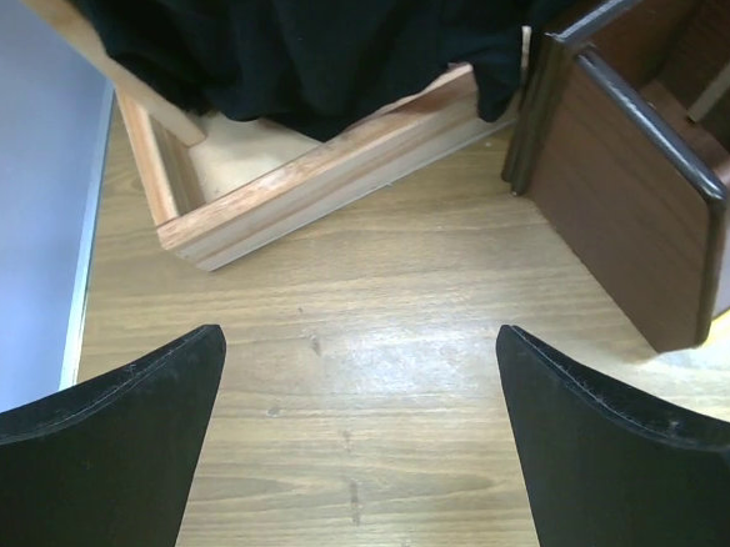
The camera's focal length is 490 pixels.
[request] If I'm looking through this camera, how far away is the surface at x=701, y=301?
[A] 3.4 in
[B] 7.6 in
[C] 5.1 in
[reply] B
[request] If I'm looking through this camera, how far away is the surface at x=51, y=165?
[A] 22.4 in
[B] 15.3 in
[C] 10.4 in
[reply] B
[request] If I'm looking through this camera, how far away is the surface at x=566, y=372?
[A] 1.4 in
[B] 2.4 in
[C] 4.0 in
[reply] C
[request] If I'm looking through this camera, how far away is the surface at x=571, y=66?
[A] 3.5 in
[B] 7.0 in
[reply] B
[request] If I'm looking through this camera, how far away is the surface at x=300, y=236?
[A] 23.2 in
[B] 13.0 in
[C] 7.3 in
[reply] B
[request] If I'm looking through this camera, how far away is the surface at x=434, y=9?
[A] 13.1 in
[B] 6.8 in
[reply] B
